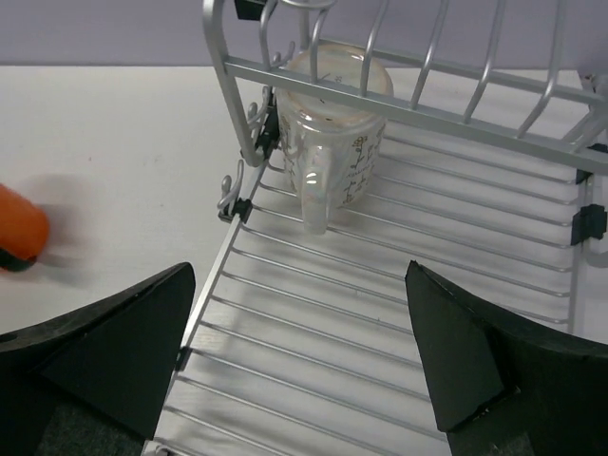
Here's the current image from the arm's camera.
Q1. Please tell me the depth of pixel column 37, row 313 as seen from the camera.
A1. Roughly 0.378 meters from the viewpoint.

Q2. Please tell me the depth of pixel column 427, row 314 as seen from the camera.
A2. Roughly 0.124 meters from the viewpoint.

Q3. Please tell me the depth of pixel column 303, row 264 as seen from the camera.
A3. Roughly 0.390 meters from the viewpoint.

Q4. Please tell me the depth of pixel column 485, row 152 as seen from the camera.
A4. Roughly 0.432 meters from the viewpoint.

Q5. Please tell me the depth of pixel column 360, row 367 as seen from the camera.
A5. Roughly 0.351 meters from the viewpoint.

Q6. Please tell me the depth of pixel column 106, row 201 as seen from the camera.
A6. Roughly 0.424 meters from the viewpoint.

